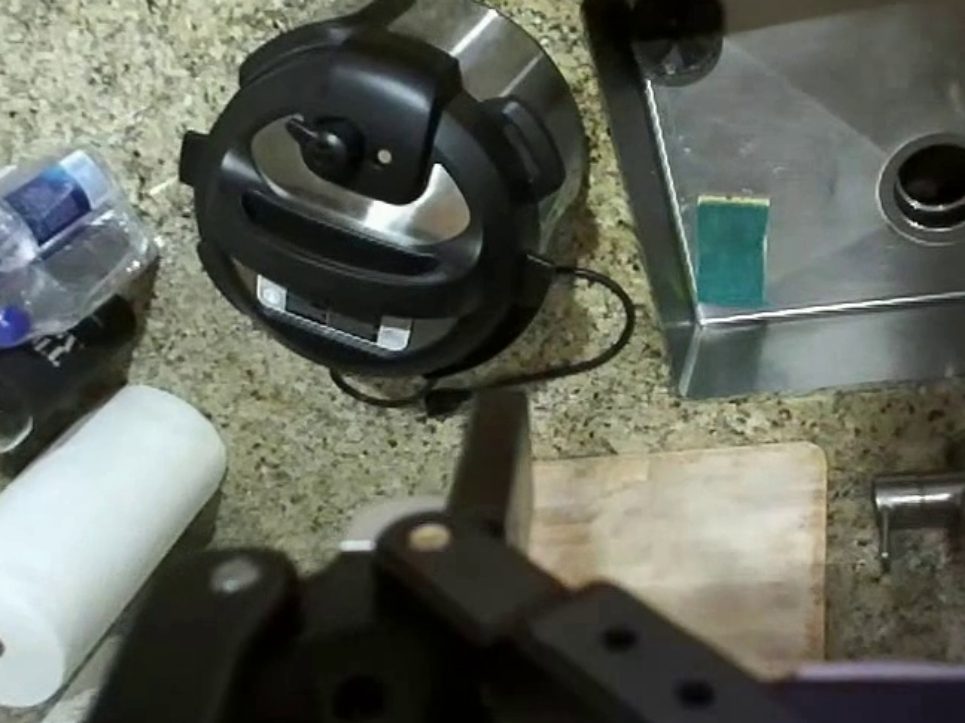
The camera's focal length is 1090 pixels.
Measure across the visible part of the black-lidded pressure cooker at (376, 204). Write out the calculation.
Actual size ~ 27.7 cm
Edge pixels: (276, 335), (515, 25)
Apparent size = sqrt((515 - 276)**2 + (335 - 25)**2) = 391 px
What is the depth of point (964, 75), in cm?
98.1
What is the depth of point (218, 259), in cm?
73.2
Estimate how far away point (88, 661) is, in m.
0.98
